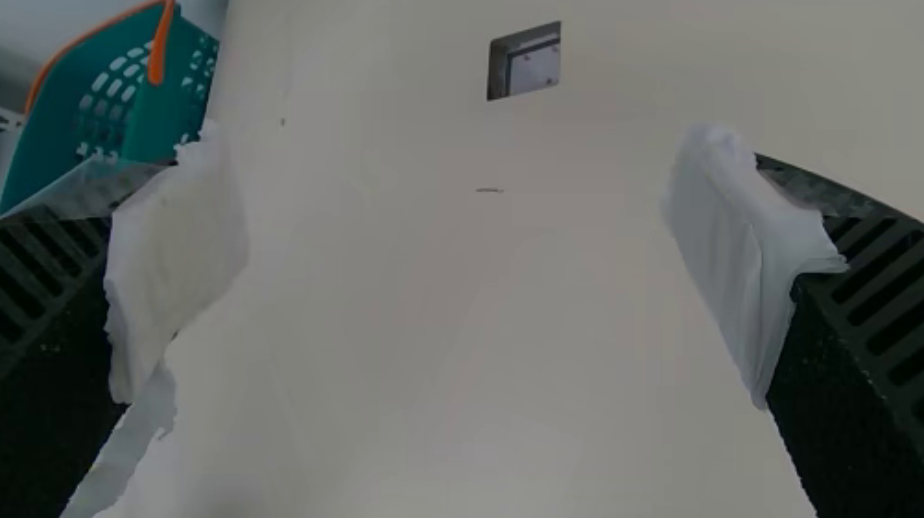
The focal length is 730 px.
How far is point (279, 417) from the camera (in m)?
0.57
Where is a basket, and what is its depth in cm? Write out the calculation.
Position in the image: (61, 131)
Endpoints: (13, 149), (216, 55)
Size in pixels = √((216 − 13)² + (149 − 55)²) = 224 px
Physical size ≈ 26.4 cm
Distance = focal length × physical size ÷ size in pixels = 730 × 26.4 ÷ 224 = 86.0 cm
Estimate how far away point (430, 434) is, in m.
0.48
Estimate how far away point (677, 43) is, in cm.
46.5
